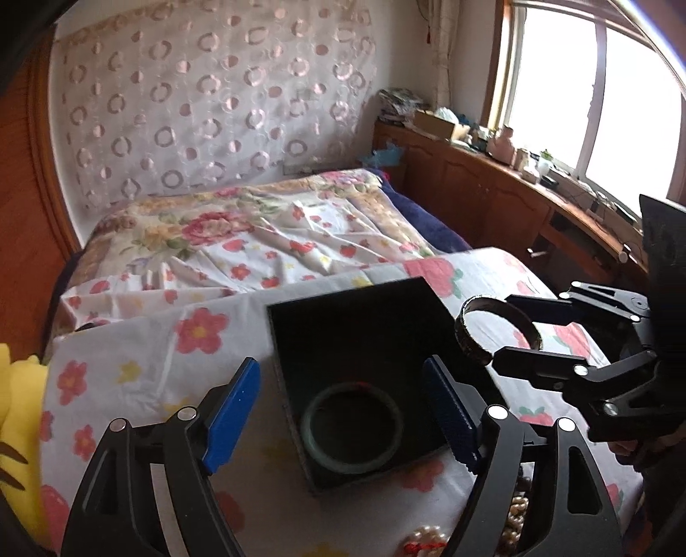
distance from camera to the surface at (338, 159) = 1876 millimeters.
spatial distance the surface at (367, 236) to the surface at (338, 159) = 1371 millimeters.
the surface at (194, 414) camera distance = 69 millimeters.
farther target (the surface at (212, 133), the surface at (216, 200)) = The surface at (212, 133).
the surface at (287, 81) z-depth = 1328 millimeters.
